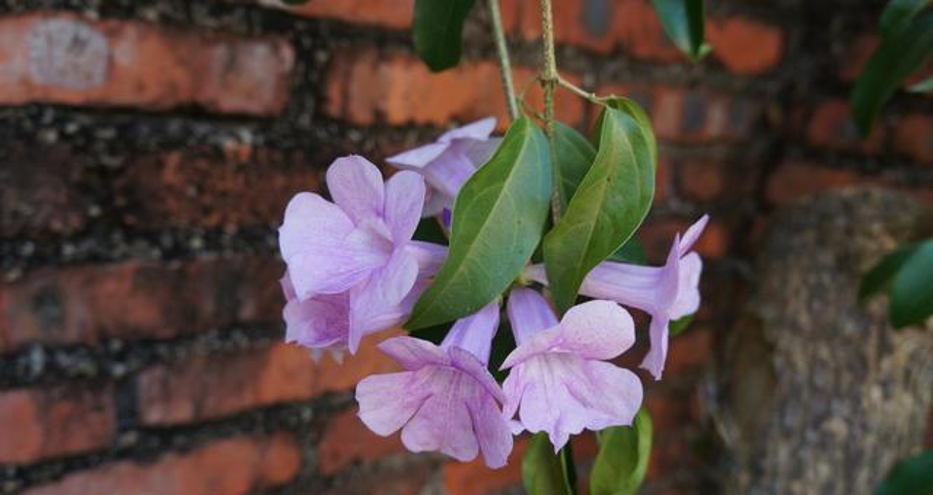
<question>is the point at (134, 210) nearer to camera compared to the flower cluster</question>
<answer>no</answer>
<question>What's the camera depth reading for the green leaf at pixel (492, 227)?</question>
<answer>The green leaf at pixel (492, 227) is at a depth of 50.0cm.</answer>
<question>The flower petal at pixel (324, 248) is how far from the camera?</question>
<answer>The z-distance from the camera to the flower petal at pixel (324, 248) is 50.5cm.</answer>
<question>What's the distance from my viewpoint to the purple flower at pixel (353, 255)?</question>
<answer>The estimated depth of the purple flower at pixel (353, 255) from the camera is 50.9cm.</answer>
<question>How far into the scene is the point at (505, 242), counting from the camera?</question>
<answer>Looking through the camera, the point at (505, 242) is about 50.1cm away.</answer>
